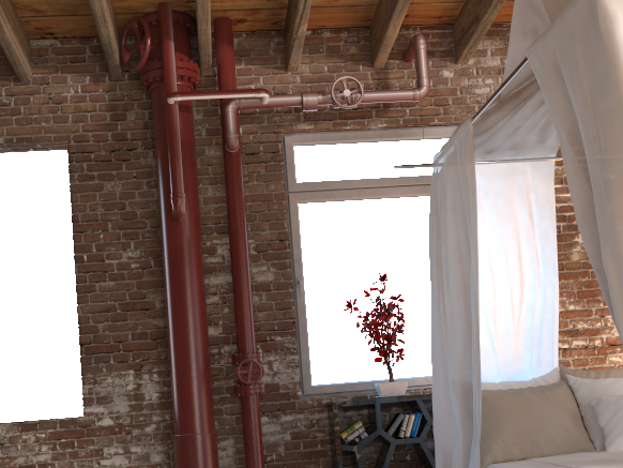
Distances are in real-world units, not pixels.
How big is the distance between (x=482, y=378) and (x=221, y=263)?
2.06 metres

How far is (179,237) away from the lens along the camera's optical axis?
5.96 metres

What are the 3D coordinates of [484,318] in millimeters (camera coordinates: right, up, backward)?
(937, -458, -5078)

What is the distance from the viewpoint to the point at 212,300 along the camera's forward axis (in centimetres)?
622

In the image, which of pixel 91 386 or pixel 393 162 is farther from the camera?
pixel 393 162

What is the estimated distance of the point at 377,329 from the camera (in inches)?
235

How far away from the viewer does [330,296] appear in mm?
6399

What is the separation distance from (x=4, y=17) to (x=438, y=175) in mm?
2679

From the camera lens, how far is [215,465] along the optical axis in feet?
19.0

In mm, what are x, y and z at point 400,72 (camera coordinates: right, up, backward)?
(609, 1098, -6628)

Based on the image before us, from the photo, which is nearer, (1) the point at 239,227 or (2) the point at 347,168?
(1) the point at 239,227

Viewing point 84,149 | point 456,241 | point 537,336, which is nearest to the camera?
point 456,241

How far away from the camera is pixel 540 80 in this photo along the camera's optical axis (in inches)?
139

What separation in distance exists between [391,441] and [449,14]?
2.89 meters

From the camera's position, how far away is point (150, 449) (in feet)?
19.7

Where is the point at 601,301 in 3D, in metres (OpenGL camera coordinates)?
(2.00, -0.47, -6.48)

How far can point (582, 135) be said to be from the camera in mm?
3206

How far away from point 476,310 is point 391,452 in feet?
6.24

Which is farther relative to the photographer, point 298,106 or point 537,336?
point 298,106

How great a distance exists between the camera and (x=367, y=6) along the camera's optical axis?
20.8 ft

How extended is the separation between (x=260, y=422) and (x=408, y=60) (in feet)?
8.72

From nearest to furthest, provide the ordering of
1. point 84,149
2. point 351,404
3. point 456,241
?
point 456,241 → point 351,404 → point 84,149

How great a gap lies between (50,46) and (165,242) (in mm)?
1568
